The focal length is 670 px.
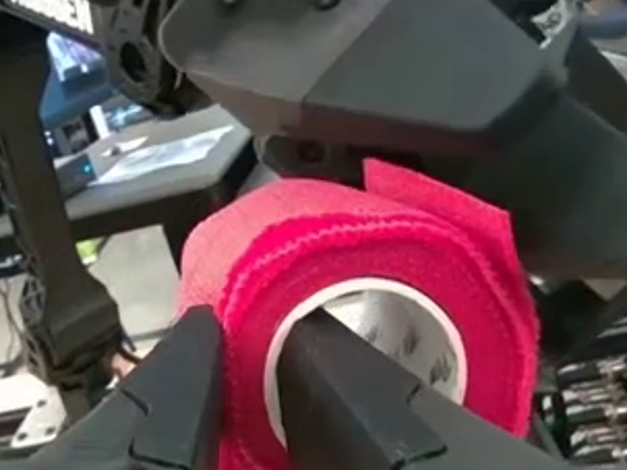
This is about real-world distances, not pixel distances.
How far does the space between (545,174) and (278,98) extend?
0.150ft

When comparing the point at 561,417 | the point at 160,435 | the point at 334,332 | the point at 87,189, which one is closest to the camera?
the point at 160,435

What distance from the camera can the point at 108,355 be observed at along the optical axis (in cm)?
62.0

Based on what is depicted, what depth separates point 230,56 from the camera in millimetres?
129

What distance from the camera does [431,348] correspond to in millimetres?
107

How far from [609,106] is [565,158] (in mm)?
49

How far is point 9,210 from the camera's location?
0.514 meters

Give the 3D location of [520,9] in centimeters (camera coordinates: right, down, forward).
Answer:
(4.9, -5.5, 17.2)

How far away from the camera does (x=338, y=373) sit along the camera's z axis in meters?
0.081

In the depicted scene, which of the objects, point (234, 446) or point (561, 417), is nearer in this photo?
point (234, 446)

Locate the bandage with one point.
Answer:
[365, 328]

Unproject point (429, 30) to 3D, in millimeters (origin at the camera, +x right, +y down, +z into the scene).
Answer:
(18, -32, 109)

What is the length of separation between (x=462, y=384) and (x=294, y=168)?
4.9 centimetres

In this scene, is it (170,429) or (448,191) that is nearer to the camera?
(170,429)

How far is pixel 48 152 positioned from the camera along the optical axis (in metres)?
0.512

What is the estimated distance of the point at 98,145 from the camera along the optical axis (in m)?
1.382

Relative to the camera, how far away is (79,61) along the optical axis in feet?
3.486

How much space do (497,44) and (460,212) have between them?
25 mm
